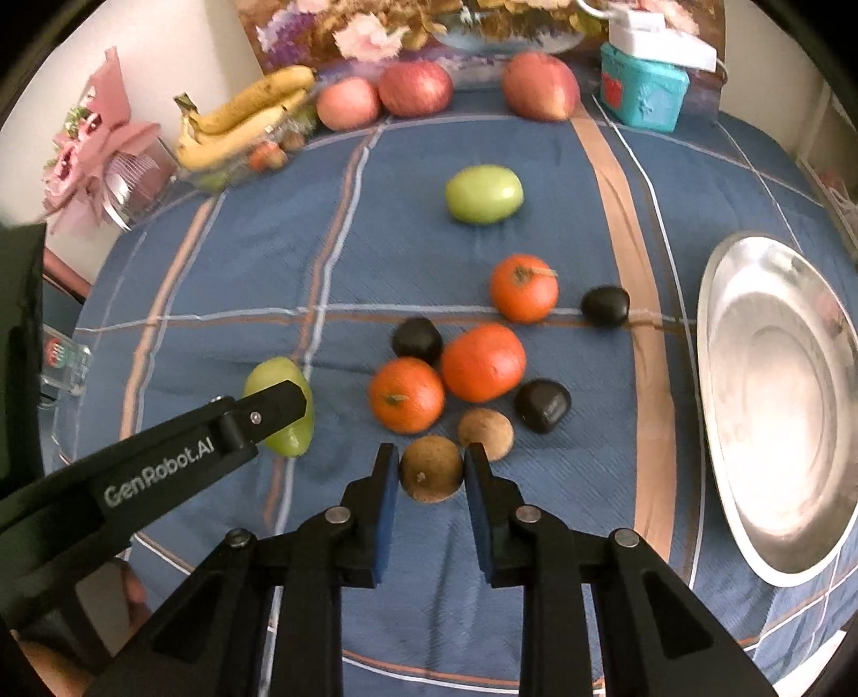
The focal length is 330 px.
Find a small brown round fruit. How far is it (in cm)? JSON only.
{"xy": [430, 468], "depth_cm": 11.0}
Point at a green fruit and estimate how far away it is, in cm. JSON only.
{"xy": [483, 194], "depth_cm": 17.8}
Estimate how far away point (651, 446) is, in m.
0.137
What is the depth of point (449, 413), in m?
0.166
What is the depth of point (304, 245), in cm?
23.2
